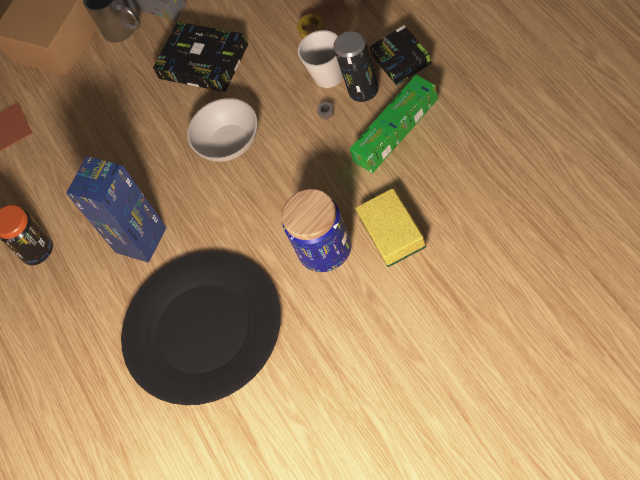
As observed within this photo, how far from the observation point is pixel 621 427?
149.5 centimetres

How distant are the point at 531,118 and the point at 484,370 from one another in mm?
443

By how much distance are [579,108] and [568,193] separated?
16.0cm

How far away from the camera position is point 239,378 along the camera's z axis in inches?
64.60

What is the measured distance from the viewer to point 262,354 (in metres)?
1.651

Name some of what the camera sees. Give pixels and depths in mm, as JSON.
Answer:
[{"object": "box", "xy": [400, 55], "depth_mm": 1843}]

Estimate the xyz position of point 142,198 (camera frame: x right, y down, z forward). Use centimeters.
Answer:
(-28.3, -6.6, 172.0)

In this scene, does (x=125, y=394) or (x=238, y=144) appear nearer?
(x=125, y=394)

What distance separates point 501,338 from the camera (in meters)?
1.594

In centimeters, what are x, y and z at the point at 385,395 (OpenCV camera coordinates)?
(9.6, 22.9, 159.1)

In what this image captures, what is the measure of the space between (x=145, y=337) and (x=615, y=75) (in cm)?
87.1

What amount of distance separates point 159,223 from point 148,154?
0.167 meters

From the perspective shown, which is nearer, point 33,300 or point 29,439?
point 29,439

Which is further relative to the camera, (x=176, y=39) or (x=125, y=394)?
(x=176, y=39)

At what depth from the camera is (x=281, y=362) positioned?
1653mm

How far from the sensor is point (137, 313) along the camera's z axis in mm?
1734

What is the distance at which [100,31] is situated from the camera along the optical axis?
202.7cm

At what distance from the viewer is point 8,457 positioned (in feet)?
5.504
